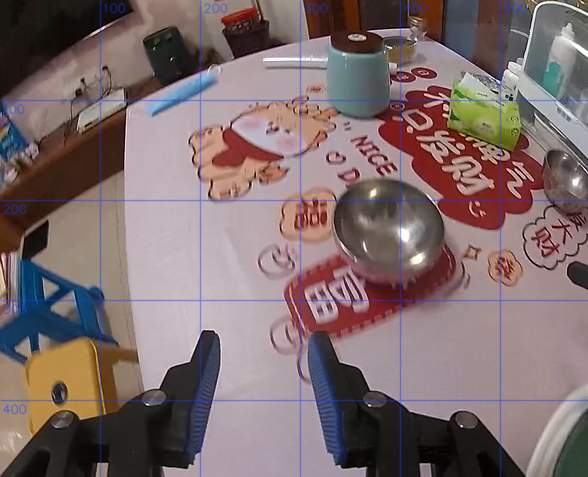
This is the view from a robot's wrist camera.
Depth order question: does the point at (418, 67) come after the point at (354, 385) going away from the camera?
yes
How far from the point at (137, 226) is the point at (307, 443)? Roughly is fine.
386 mm
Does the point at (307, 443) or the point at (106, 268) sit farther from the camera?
the point at (106, 268)
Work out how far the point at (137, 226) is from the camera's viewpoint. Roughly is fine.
439 mm
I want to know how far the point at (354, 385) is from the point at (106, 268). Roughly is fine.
1535 mm
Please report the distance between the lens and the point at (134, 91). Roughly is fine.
1556 mm
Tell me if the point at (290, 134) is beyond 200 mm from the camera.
yes
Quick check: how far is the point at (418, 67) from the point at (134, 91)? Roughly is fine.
1636 mm
